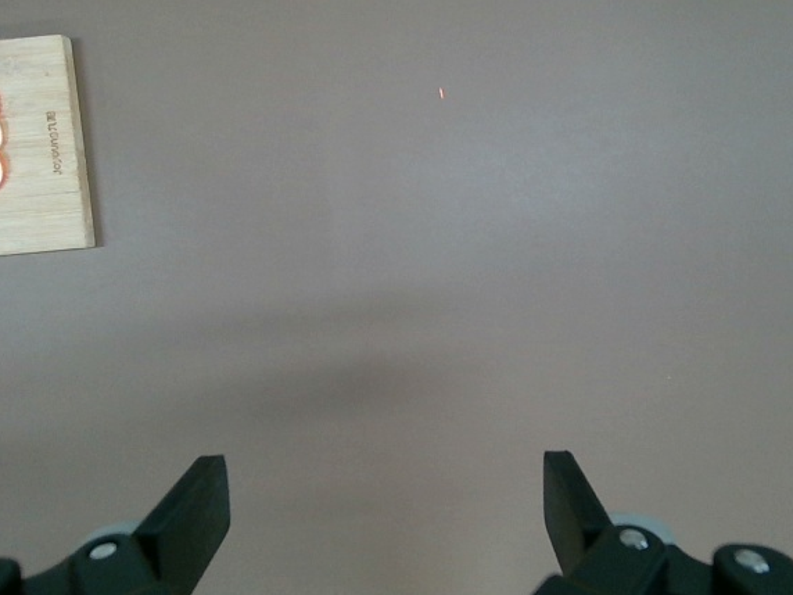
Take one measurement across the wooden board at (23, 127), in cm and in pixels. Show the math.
Actual size ≈ 23.5 cm
Endpoints: (16, 40), (35, 251)
Apparent size = √((35 - 16)² + (251 - 40)²) = 212 px
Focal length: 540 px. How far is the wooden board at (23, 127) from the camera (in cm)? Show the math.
Depth = focal length · actual size / apparent size = 540 · 23.5 / 212 = 59.9 cm
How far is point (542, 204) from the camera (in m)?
0.602
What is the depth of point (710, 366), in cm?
60.7
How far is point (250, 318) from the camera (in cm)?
61.9
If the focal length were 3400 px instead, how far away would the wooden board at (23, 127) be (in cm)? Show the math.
Depth = focal length · actual size / apparent size = 3400 · 23.5 / 212 = 376.9 cm
